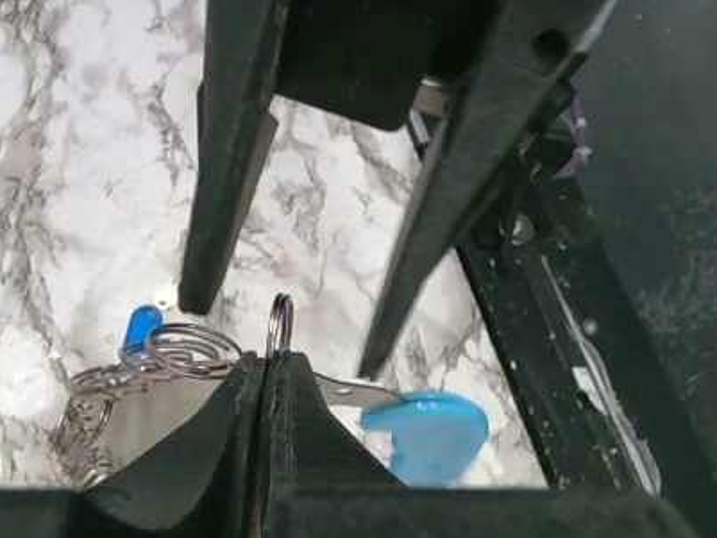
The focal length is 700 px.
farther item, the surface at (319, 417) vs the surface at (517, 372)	the surface at (517, 372)
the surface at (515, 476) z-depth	49.4 cm
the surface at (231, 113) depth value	15.0 cm
